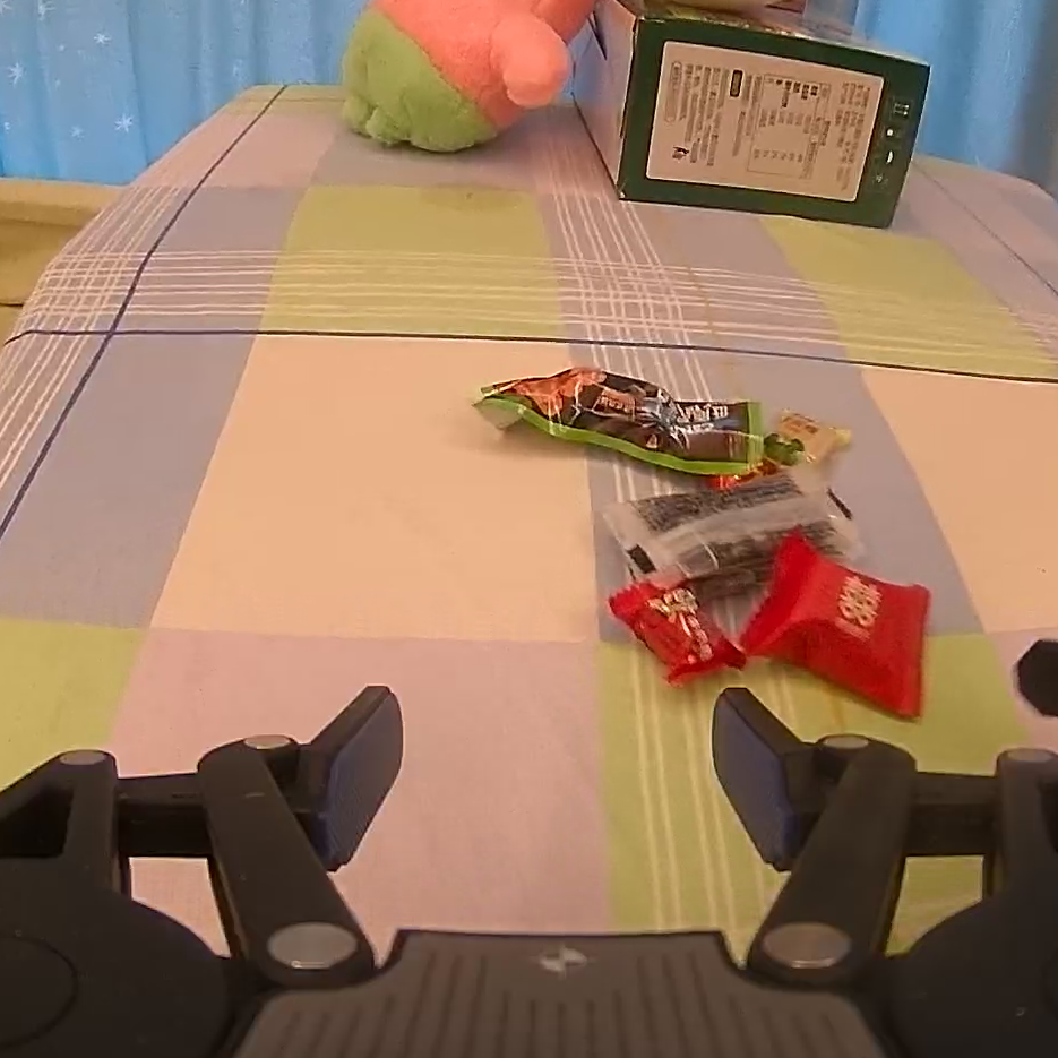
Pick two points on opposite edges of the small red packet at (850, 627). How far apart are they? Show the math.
Physical size ≈ 3.5 cm
Edge pixels: (828, 680), (872, 577)
Size in pixels = sqrt((872 - 828)^2 + (680 - 577)^2) = 112 px
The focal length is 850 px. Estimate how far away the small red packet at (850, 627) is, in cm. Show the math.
Depth = focal length * physical size / size in pixels = 850 * 3.5 / 112 = 26.6 cm
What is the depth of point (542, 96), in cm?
49.2
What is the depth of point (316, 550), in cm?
28.0
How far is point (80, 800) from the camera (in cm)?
7.7
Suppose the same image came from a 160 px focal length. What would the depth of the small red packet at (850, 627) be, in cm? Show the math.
Depth = focal length * physical size / size in pixels = 160 * 3.5 / 112 = 5.0 cm
